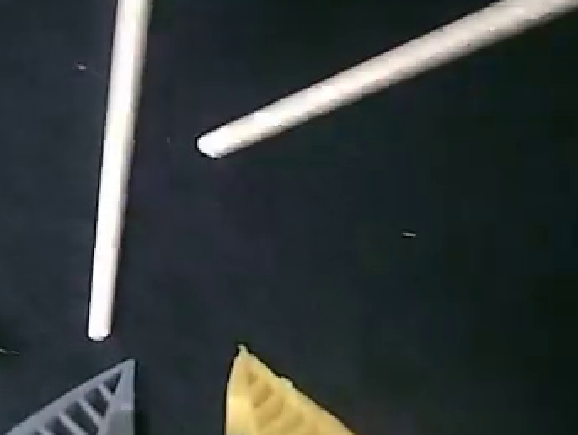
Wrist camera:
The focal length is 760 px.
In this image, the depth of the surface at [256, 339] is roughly 22.6 cm.
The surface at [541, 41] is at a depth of 21.2 cm.
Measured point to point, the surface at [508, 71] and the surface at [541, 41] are 1.1 cm apart.
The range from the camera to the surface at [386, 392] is 22.5 cm.
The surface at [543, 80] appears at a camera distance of 21.3 cm.
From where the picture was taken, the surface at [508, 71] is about 21.3 cm away.
